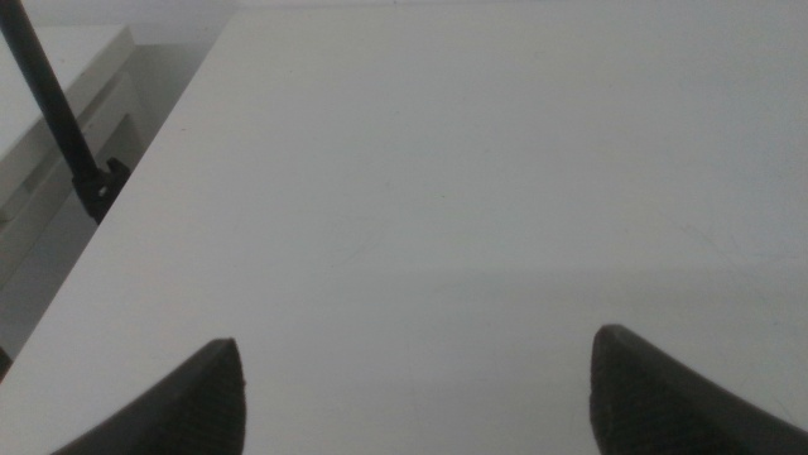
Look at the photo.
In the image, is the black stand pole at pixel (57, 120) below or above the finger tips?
above
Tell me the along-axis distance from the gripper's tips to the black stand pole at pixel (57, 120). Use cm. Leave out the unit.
30.4
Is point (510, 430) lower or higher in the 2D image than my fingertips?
lower
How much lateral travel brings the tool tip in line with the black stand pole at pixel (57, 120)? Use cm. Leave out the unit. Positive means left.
24.7
